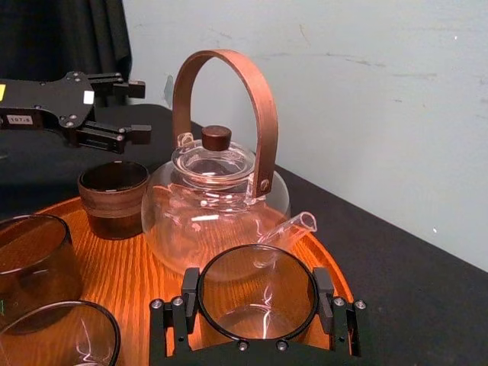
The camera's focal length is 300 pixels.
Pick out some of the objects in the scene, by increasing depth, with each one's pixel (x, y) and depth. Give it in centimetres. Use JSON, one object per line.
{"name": "glass teapot", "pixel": [213, 196], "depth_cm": 24.3}
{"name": "round wooden tray", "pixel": [123, 277], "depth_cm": 26.5}
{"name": "brown cup", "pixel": [111, 193], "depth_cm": 27.8}
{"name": "black curtain", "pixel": [40, 40], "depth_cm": 80.0}

